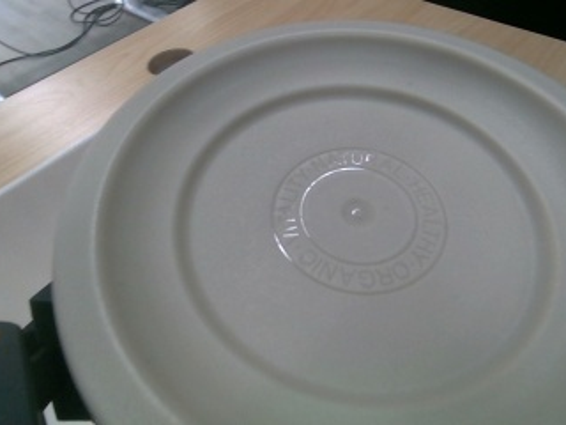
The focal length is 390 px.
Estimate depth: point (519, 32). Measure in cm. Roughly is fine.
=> 37
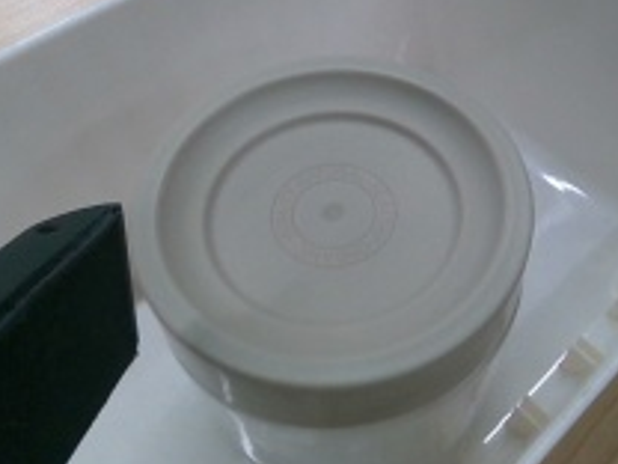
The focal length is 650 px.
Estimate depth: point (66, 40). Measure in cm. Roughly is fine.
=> 16
